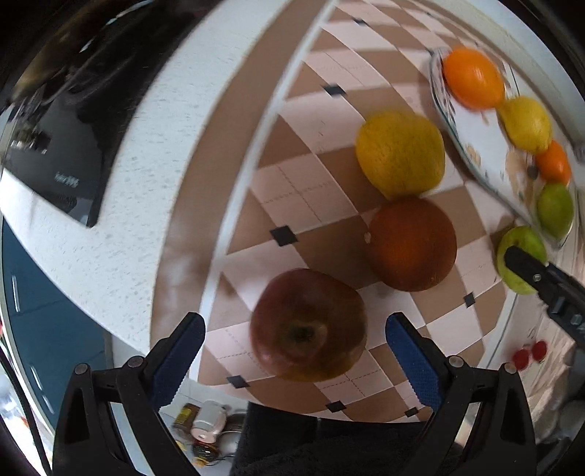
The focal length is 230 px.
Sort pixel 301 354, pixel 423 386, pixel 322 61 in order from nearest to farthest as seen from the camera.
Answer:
pixel 423 386, pixel 301 354, pixel 322 61

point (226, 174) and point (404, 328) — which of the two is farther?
point (226, 174)

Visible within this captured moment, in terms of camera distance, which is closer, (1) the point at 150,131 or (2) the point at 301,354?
(2) the point at 301,354

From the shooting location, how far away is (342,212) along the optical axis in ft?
0.472

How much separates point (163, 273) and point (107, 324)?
0.098 m

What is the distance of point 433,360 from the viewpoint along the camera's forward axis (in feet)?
0.214

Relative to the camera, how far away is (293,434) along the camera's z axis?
298 mm

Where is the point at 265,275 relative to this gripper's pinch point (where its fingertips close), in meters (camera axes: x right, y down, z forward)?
(-0.019, -0.017, 0.016)

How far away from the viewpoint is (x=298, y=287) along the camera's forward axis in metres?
0.102

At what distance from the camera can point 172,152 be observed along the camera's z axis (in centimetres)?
14.3

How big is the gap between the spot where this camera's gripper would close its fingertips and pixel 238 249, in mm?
52

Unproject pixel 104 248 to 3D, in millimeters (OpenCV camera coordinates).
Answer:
(-169, 0, 147)

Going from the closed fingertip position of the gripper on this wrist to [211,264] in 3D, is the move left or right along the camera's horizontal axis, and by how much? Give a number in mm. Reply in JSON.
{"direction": "left", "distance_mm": 56}

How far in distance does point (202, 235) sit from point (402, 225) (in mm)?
124

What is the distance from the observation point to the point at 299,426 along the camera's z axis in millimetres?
311

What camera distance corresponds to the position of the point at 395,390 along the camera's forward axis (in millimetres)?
150

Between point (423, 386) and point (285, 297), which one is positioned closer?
point (423, 386)

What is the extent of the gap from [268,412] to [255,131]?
1.489 ft

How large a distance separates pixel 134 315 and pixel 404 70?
1.059 ft

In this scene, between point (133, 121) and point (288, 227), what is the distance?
176 millimetres

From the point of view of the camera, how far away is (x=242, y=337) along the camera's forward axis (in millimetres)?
148

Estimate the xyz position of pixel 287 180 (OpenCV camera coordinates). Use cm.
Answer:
(-0.5, -4.5, 14.3)

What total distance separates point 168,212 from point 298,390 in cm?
16.7

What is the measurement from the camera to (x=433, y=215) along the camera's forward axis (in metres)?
0.099

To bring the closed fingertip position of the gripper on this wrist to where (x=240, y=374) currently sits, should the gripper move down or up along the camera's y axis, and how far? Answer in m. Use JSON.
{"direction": "down", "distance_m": 0.062}

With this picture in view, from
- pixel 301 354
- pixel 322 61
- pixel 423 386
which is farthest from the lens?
pixel 322 61

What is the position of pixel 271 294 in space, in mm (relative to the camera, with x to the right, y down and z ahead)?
(-10, 22, 103)
